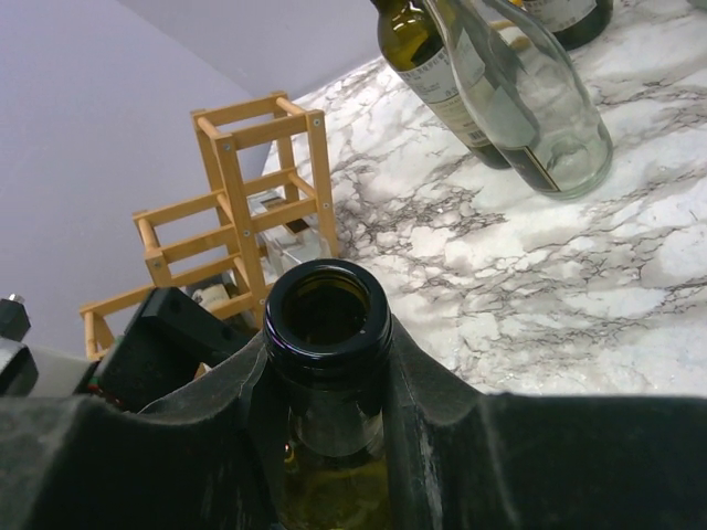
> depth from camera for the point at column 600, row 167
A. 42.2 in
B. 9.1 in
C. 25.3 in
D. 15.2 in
D
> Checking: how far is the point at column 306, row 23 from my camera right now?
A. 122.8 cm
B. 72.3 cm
B
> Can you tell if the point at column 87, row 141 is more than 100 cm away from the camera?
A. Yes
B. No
B
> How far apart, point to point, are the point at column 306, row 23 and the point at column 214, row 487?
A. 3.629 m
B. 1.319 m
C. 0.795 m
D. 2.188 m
C
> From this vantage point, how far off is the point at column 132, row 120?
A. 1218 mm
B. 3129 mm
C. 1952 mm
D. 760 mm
D
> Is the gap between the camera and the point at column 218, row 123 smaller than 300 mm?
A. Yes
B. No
B
